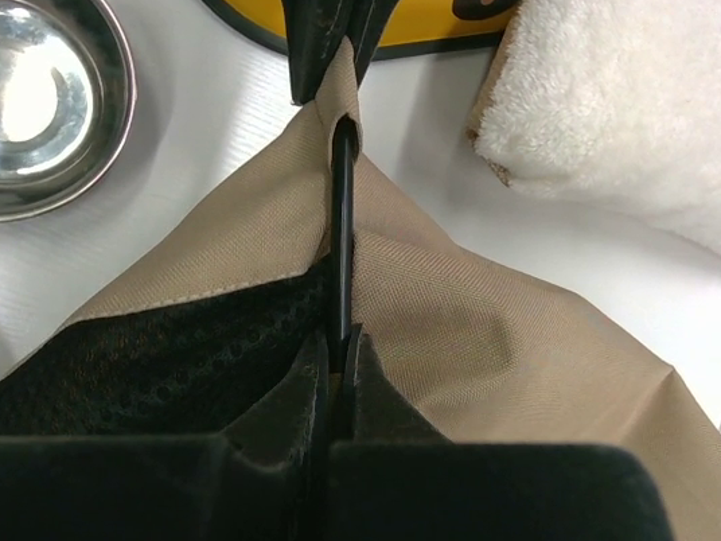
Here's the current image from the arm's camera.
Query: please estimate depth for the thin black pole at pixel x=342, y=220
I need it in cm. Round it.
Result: 14
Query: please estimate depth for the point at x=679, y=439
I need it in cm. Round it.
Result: 22
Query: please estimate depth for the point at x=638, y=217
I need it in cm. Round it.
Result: 34
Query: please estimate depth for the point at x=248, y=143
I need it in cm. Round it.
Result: 33
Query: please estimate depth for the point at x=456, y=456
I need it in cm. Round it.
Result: 3
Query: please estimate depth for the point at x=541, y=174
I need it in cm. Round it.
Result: 29
